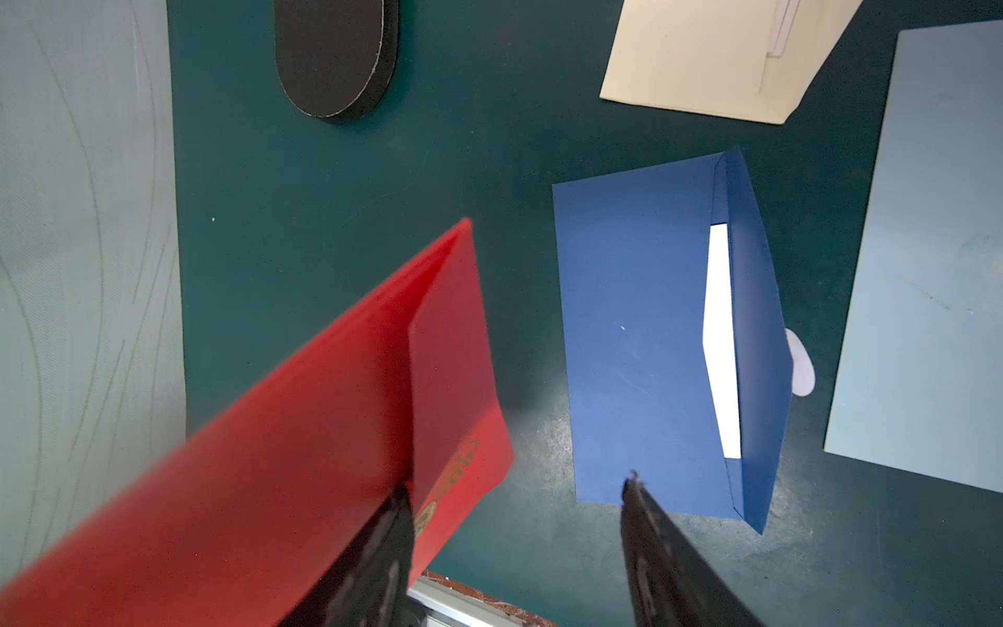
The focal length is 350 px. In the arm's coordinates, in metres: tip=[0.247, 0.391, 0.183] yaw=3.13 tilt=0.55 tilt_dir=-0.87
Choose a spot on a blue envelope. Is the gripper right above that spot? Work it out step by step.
Blue envelope: pixel (632, 220)
Spot straight below the gripper: (599, 371)
Gap right in the image ≈ 0.020 m
Gap up in the image ≈ 0.097 m
Image right, in the arm's axes = (cos(yaw), sin(yaw)) = (cos(3.13), sin(3.13)) = (-1.000, 0.012)
Image up, in the arm's axes = (-sin(yaw), cos(yaw)) = (-0.012, -1.000)
Move = gap right · image right + gap up · image up = 0.020 · (-1.000, 0.012) + 0.097 · (-0.012, -1.000) = (-0.021, -0.097) m
Goal = tip + move = (0.247, 0.391) + (-0.021, -0.097) = (0.226, 0.294) m
Distance to move = √((-0.021)² + (-0.097)²) = 0.099 m
Lined up (within 0.02 m)? 0.099 ≥ 0.02, so no
